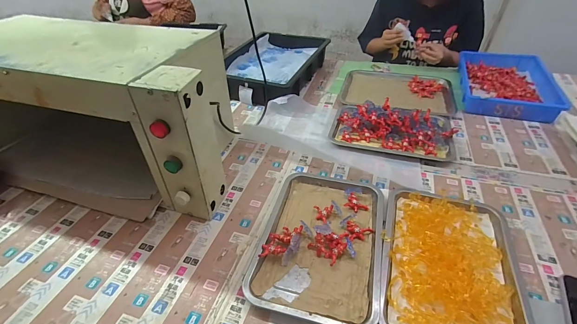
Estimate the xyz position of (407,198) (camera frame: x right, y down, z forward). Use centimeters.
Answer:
(25.0, 7.8, 60.1)

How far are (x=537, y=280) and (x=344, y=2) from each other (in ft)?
7.541

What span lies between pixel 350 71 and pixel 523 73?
607mm

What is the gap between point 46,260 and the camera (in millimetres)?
520

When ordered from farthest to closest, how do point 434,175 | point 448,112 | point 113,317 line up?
point 448,112 → point 434,175 → point 113,317

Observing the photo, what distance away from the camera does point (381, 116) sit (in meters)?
0.783

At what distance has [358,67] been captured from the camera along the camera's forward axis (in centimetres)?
119.0

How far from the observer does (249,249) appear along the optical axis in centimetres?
53.1

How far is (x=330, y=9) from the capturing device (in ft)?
7.625

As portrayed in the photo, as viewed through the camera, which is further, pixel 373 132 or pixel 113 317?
pixel 373 132

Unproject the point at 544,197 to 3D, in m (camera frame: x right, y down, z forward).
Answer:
(0.546, 0.077, 0.609)

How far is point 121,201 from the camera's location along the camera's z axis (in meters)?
0.608

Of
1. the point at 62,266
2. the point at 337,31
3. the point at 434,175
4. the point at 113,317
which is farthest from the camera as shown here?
the point at 337,31

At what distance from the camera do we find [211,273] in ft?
1.614

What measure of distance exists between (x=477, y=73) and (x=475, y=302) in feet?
2.948

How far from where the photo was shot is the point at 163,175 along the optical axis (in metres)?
0.530

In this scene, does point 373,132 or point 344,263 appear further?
point 373,132

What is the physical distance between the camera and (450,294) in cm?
42.2

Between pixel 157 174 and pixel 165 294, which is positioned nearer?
pixel 165 294

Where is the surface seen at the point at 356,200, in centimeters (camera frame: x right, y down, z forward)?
(14.3, 8.1, 60.0)

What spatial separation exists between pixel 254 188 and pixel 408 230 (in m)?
0.331

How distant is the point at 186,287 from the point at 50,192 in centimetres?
43.6

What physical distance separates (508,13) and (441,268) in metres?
2.246
